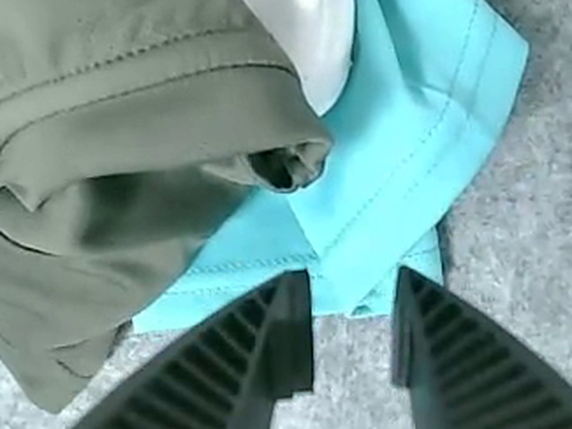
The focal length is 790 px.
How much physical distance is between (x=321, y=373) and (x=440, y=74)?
0.339 feet

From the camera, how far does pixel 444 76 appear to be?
0.669 feet

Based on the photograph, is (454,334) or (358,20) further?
(358,20)

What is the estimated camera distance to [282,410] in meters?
0.256

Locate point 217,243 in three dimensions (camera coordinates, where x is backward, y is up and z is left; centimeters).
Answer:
(-23.9, -0.8, 2.0)

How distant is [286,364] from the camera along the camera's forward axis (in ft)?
0.400

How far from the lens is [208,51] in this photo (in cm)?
15.5

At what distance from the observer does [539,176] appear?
23.0 cm

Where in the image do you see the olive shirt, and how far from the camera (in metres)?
(9,0), 0.156 metres

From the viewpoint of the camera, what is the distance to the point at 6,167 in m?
0.195

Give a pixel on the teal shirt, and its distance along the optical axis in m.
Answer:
(414,122), 0.197 m

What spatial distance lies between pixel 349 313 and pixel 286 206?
3.6 cm

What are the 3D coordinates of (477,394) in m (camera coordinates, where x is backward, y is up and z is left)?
(-0.100, -0.023, -0.024)

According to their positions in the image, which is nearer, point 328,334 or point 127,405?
point 127,405

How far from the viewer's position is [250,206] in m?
0.236

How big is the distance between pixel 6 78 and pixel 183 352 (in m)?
0.087

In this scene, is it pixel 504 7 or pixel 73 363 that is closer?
pixel 504 7

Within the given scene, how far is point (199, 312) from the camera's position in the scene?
23.9 centimetres
